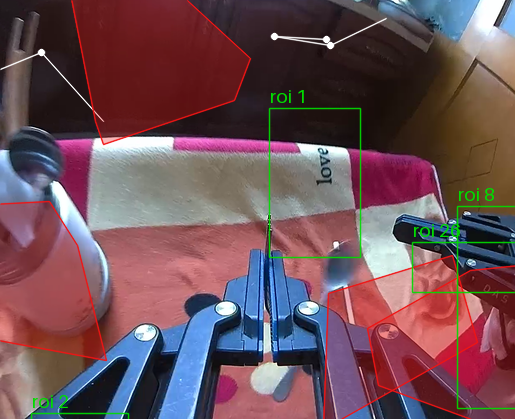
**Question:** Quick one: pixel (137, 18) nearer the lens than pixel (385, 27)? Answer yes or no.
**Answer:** yes

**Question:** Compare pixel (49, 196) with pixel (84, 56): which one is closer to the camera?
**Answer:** pixel (49, 196)

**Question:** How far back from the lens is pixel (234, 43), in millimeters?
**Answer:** about 755 mm

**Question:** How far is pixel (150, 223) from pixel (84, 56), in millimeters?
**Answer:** about 823 mm

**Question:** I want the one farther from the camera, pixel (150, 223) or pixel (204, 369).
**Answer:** pixel (150, 223)

